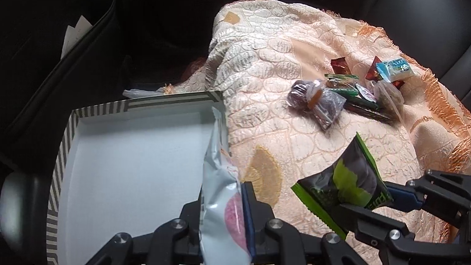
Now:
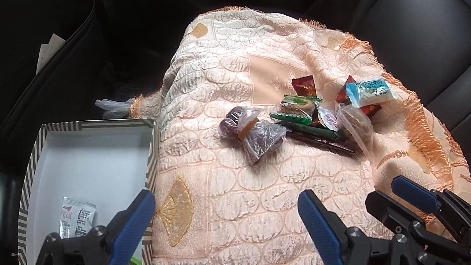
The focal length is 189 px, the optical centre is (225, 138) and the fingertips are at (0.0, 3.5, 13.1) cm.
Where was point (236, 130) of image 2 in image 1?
[306, 99]
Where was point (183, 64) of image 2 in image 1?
[230, 45]
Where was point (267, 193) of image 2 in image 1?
[340, 154]
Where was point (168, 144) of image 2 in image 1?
[238, 117]
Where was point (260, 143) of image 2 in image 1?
[329, 109]
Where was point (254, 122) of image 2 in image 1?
[321, 91]
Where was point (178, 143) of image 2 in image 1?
[250, 114]
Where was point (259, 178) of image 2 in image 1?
[331, 141]
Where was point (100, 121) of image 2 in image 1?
[152, 98]
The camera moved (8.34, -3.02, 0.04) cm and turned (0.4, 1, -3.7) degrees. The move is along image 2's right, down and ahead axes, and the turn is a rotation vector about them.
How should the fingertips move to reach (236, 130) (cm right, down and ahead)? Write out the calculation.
Match in image 1: (306, 99)
Lens distortion: too large to triangulate
Estimated depth ≈ 21.1 cm
Right of the camera = (x − centre x) × depth ÷ focal length = (236 − 225) × 21.1 ÷ 189 = 1.2 cm
Down from the camera = (y − centre y) × depth ÷ focal length = (130 − 138) × 21.1 ÷ 189 = -0.9 cm
From the fingertips = (right, down, depth) − fingertips = (1.2, -0.9, 21.1) − (0.0, 3.5, 13.1) = (1.2, -4.4, 8.0) cm
Would the fingertips close on that exact spot? no
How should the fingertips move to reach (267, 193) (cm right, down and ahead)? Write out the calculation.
Match in image 1: (340, 154)
Lens distortion: too large to triangulate
Estimated depth ≈ 18.8 cm
Right of the camera ≈ 4.3 cm
Down from the camera ≈ 5.8 cm
From the fingertips = (right, down, depth) − fingertips = (4.3, 5.8, 18.8) − (0.0, 3.5, 13.1) = (4.3, 2.3, 5.7) cm
Would the fingertips close on that exact spot? no
